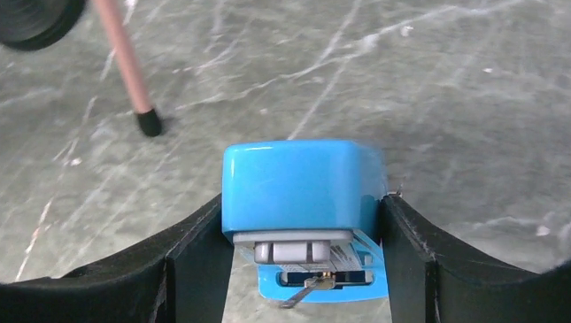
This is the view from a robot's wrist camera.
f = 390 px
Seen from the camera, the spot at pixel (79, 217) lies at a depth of 36 centimeters.
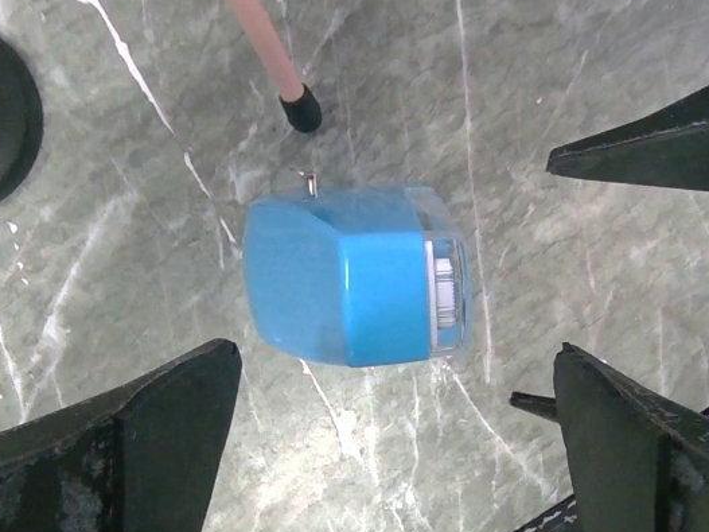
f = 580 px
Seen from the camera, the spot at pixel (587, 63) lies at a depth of 37 centimeters.
